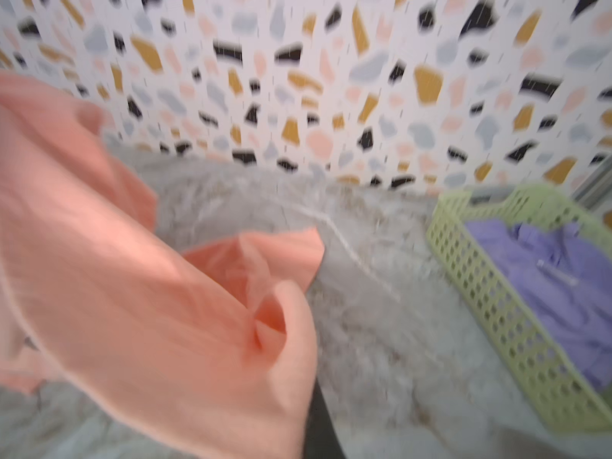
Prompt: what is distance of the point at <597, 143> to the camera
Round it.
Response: Roughly 0.44 m

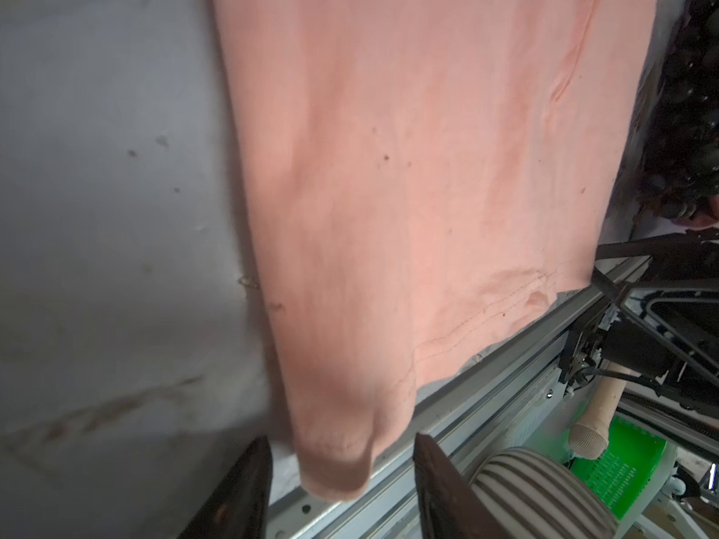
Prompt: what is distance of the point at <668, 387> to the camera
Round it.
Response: Roughly 0.32 m

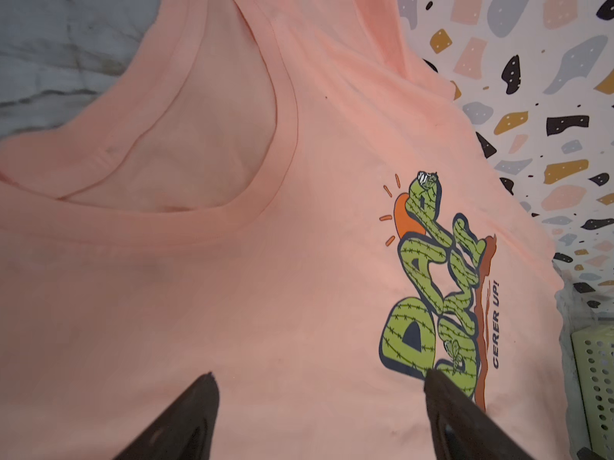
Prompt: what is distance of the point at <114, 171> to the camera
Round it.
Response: Roughly 0.14 m

